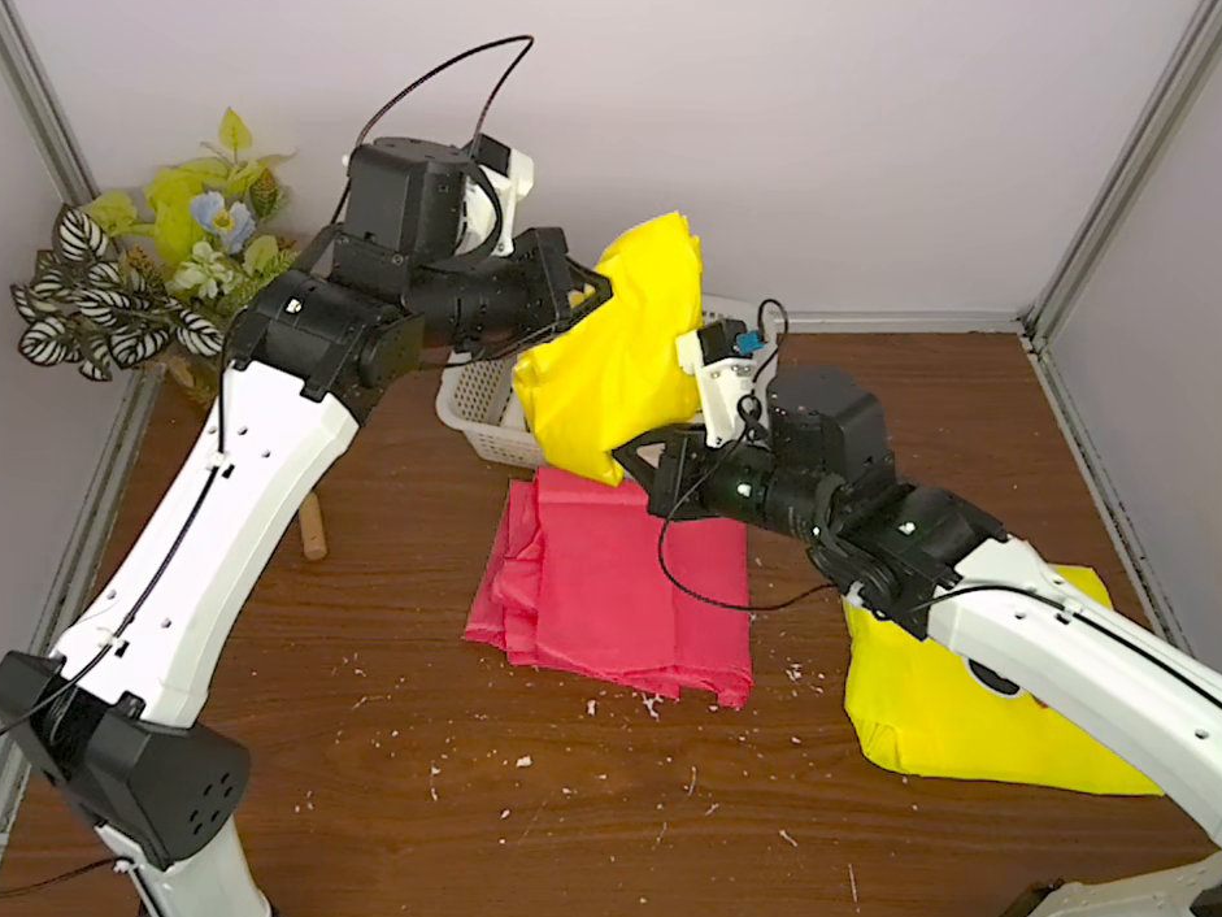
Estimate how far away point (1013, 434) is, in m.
1.13
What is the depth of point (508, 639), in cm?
93.3
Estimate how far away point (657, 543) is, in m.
0.66
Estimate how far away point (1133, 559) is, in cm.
106.5
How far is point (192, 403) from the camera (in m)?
1.14
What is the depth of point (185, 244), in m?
0.98
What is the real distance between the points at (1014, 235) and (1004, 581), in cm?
76.0
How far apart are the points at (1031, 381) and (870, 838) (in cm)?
64.8
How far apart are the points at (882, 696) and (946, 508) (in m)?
0.40
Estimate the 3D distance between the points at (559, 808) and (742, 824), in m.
0.16
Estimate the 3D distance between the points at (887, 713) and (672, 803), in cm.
22.0
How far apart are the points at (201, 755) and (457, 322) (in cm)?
28.9
